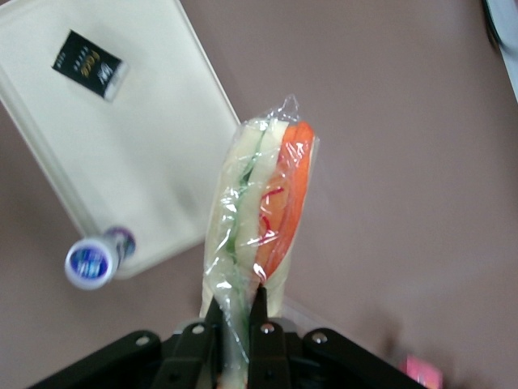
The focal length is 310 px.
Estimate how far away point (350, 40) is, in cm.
42.6
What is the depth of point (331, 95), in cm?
43.4
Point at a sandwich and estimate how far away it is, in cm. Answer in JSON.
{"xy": [259, 220], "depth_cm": 14.5}
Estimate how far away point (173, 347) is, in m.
0.099
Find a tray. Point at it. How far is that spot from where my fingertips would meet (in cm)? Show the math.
Where the fingertips would meet: pixel (243, 302), depth ≈ 15.5 cm
Tray: pixel (154, 155), depth ≈ 43.1 cm
Forward = object depth − fingertip depth = 43.1 − 15.5 = 27.6 cm
Right of the fingertips ≈ -13.9 cm
Down from the fingertips ≈ -10.8 cm
Straight-line distance = √(forward² + right² + down²) = √(27.6² + (-13.9)² + (-10.8)²) = 32.7 cm
